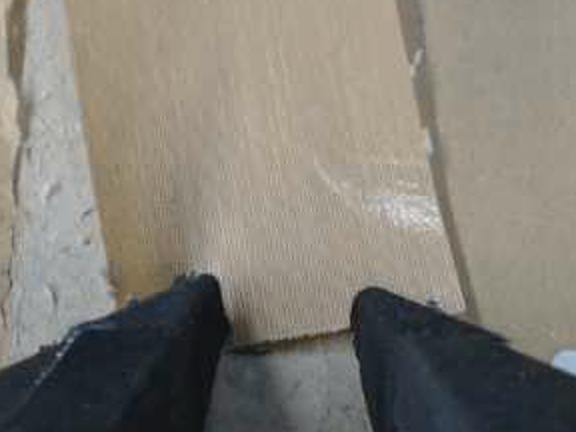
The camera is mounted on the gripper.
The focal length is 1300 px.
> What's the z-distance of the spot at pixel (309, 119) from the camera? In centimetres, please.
Roughly 18.9 centimetres
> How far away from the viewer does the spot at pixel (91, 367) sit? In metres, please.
Roughly 0.128 metres
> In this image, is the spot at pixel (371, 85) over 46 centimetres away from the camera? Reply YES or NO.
NO
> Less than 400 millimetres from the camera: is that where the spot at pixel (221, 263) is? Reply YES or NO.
YES
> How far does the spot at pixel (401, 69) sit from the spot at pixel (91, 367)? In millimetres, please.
Roughly 87 millimetres
